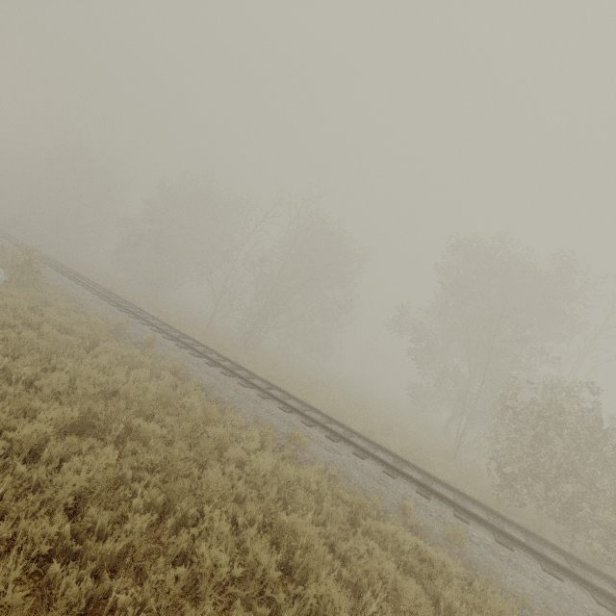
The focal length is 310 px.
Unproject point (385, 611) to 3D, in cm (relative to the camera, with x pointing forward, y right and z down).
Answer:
(437, 110, 431)

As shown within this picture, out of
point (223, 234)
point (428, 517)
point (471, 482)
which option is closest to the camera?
point (428, 517)

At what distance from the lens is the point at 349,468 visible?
8648 mm

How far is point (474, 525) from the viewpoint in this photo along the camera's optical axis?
26.5 feet

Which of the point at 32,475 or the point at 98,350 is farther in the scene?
the point at 98,350

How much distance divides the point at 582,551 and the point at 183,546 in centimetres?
1441

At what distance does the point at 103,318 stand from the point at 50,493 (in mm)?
11658

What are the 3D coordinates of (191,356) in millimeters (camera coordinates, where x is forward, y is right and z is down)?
(12930, -4909, 2040)

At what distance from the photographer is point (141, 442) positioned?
603 cm

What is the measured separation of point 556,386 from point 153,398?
15.4m

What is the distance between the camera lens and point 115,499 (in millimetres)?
4707

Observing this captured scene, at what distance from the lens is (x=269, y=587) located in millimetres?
4152

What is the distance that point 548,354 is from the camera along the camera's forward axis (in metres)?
19.5

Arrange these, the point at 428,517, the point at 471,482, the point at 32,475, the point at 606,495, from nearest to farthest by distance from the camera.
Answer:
1. the point at 32,475
2. the point at 428,517
3. the point at 606,495
4. the point at 471,482

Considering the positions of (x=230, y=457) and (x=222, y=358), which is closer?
(x=230, y=457)

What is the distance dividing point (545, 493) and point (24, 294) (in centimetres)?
2179

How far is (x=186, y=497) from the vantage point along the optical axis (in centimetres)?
482

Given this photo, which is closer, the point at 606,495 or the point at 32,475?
the point at 32,475

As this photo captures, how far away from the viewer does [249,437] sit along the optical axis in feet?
26.9

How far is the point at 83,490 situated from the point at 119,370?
17.1ft

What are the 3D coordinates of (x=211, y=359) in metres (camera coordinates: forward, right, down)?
(13.29, -4.17, 2.22)
